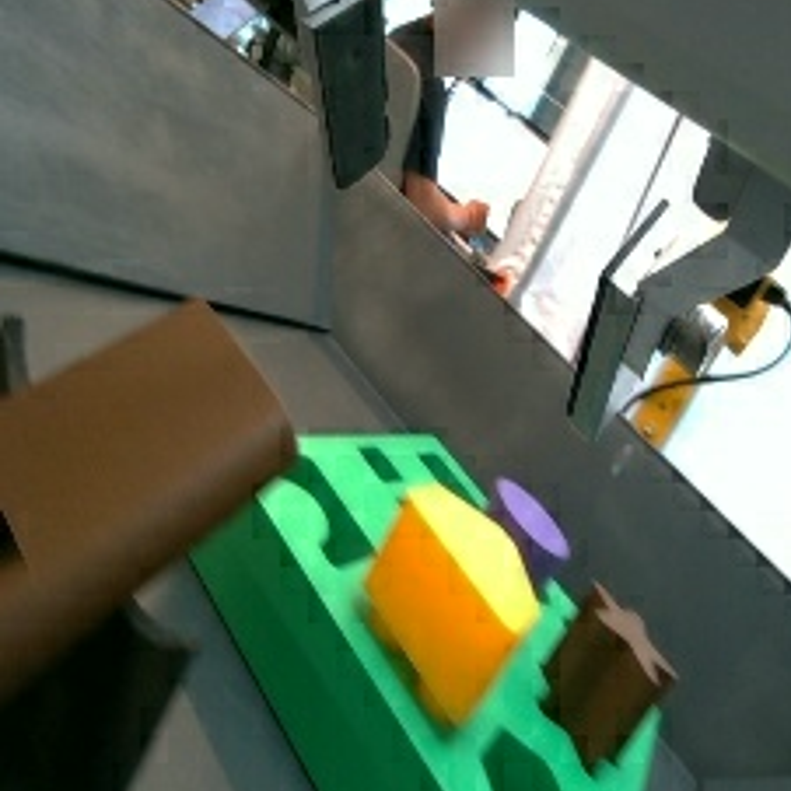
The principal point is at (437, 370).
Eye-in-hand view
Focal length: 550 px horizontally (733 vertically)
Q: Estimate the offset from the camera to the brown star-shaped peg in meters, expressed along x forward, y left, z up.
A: (0.279, -0.085, -0.117)
